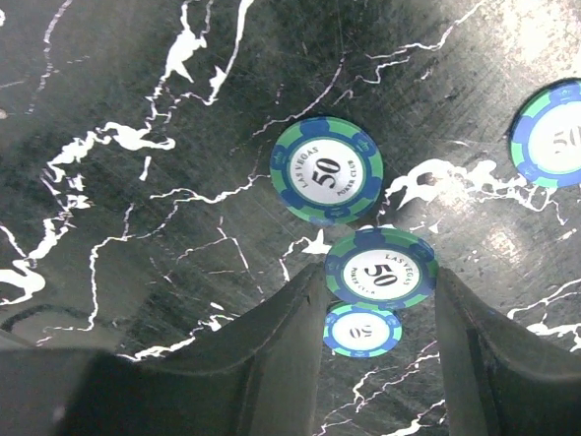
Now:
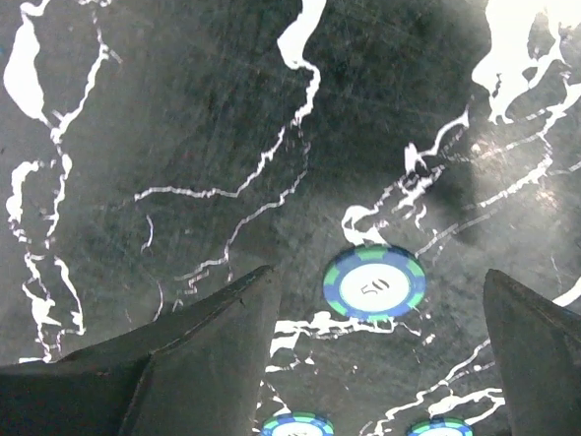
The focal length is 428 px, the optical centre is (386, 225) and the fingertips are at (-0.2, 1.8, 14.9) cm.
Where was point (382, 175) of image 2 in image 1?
out of view
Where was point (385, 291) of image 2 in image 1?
[574, 147]
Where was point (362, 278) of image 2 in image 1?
[565, 119]
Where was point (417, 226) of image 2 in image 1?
out of view
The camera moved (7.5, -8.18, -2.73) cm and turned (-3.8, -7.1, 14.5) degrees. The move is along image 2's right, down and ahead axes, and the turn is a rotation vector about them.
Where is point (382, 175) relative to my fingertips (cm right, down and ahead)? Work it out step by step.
In image 1: out of view, so can't triangulate
Estimated depth ≈ 13.6 cm
Right of the camera = (x - centre x) × depth / focal length = (382 - 386) × 13.6 / 428 = -0.1 cm
Down from the camera = (y - centre y) × depth / focal length = (175 - 225) × 13.6 / 428 = -1.6 cm
Offset = (right, down, depth) - fingertips = (-0.1, -1.6, 13.6) - (-0.2, 1.8, 14.9) = (0.1, -3.4, -1.3) cm
Between the fingers? no
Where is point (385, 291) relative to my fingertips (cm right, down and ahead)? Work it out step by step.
In image 1: (574, 147)
Lens distortion: small
Corrected for the turn = (574, 147) rotated by (3.8, 7.1, -14.5) degrees = (613, 56)
Disparity in y = 56 - 291 = -235 px
Pixels from centre = 56 - 225 = -169 px
Depth = (focal length × move down - pixels from centre × move ahead) / disparity = (428 × (-8.18) - (-169) × (-2.73)) / (-235) = (-3501.04 - 461.37) / (-235) = -3962.41 / (-235) = 16.9 cm
Right of the camera = (x - centre x) × depth / focal length = (385 - 386) × 16.9 / 428 = 0.0 cm
Down from the camera = (y - centre y) × depth / focal length = (291 - 225) × 16.9 / 428 = 2.6 cm
Offset = (right, down, depth) - fingertips = (0.0, 2.6, 16.9) - (-0.2, 1.8, 14.9) = (0.2, 0.8, 2.0) cm
Between the fingers? no
